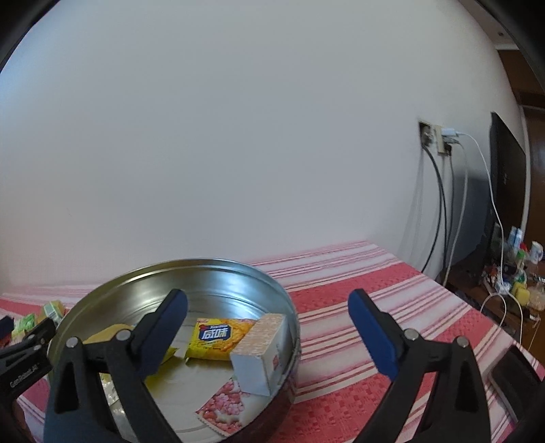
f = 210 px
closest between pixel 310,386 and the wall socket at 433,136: Pixel 310,386
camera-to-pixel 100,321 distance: 18.5 cm
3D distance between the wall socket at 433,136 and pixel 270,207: 51.9 cm
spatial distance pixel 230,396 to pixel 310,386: 7.4 cm
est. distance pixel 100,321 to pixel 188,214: 23.2 cm
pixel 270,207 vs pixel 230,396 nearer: Pixel 230,396
